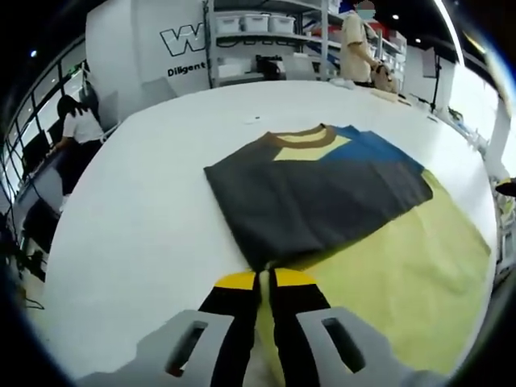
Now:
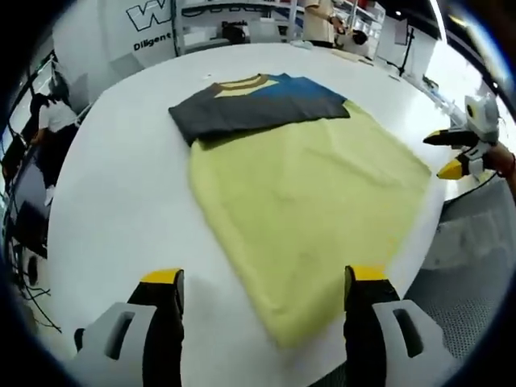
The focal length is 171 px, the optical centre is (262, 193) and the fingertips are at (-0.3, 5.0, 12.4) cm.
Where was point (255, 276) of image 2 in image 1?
out of view
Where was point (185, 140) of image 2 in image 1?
[237, 243]
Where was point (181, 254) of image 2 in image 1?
out of view
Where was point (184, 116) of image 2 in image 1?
[232, 193]
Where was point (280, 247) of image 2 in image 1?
out of view
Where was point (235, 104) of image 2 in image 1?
[310, 181]
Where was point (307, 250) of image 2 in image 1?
out of view
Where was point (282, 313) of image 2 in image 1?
out of view
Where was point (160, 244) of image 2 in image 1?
out of view
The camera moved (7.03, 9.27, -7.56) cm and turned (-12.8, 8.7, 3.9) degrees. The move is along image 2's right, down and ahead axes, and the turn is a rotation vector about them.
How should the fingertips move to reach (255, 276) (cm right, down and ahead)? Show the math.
In image 1: out of view, so can't triangulate
Estimated depth ≈ 13.2 cm
Right of the camera ≈ -0.5 cm
Down from the camera ≈ 6.9 cm
From the fingertips = (right, down, depth) - fingertips = (-0.5, 6.9, 13.2) - (-0.3, 5.0, 12.4) = (-0.2, 1.9, 0.8) cm
If I closed now, would that point be between the fingertips? no
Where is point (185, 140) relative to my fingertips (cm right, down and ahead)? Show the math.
In image 1: (237, 243)
Lens distortion: too large to triangulate
Estimated depth ≈ 21.8 cm
Right of the camera ≈ -11.0 cm
Down from the camera ≈ -7.5 cm
From the fingertips = (right, down, depth) - fingertips = (-11.0, -7.5, 21.8) - (-0.3, 5.0, 12.4) = (-10.7, -12.5, 9.4) cm
If I closed now, would that point be between the fingertips? no
